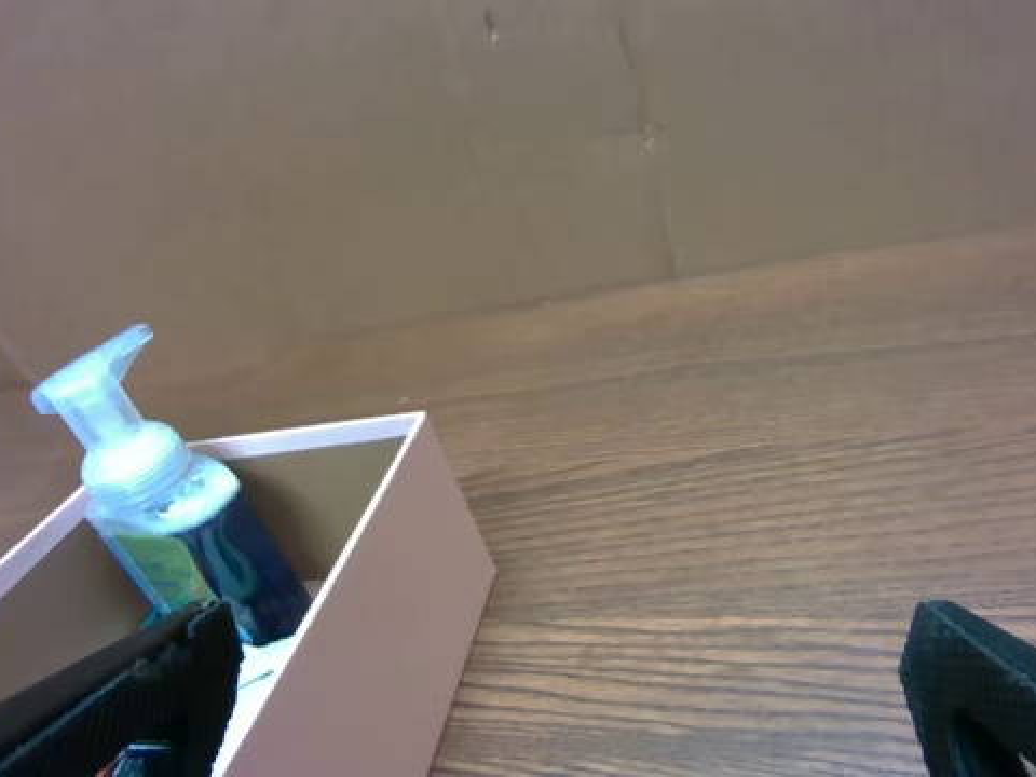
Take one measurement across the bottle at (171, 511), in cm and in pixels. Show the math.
True size ~ 15.2 cm
Endpoints: (80, 359), (248, 641)
Size in pixels = sqrt((248 - 80)**2 + (641 - 359)**2) = 328 px
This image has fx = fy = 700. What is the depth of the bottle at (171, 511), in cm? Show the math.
Depth = focal length * true size / size in pixels = 700 * 15.2 / 328 = 32.4 cm
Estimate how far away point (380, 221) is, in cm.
65.8
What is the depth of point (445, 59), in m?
0.57
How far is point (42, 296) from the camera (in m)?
0.79
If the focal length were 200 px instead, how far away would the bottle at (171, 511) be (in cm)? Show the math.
Depth = focal length * true size / size in pixels = 200 * 15.2 / 328 = 9.3 cm
